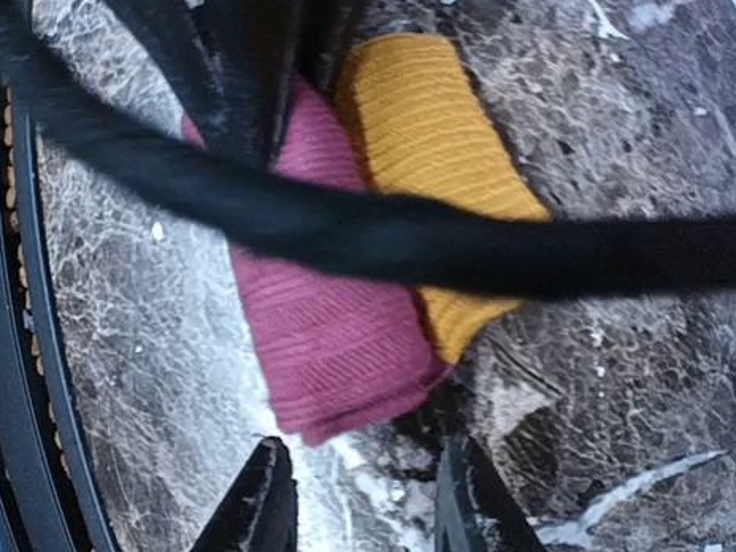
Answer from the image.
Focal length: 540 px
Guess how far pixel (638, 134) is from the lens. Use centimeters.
around 13.0cm

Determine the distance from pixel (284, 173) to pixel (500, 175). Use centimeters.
around 4.8cm

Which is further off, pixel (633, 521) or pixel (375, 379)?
pixel (633, 521)

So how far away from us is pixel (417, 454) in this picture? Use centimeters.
around 13.5cm

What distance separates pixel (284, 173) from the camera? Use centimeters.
around 11.2cm

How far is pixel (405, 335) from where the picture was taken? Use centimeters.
around 10.7cm

